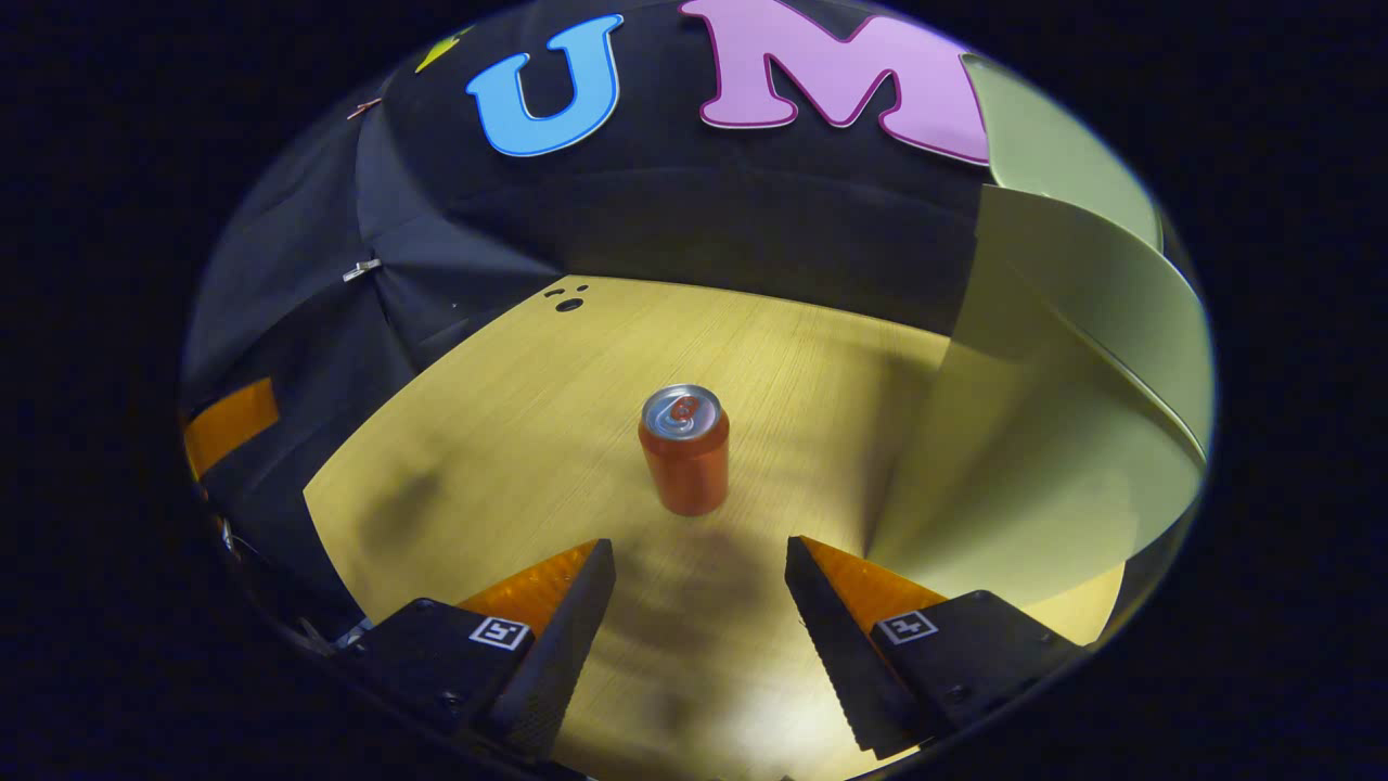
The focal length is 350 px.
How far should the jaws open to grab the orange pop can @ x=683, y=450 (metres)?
0.055 m
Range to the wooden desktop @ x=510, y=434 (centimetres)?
38.2 cm
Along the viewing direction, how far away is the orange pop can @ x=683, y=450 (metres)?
0.217 m
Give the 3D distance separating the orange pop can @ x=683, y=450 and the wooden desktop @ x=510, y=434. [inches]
10.8 in
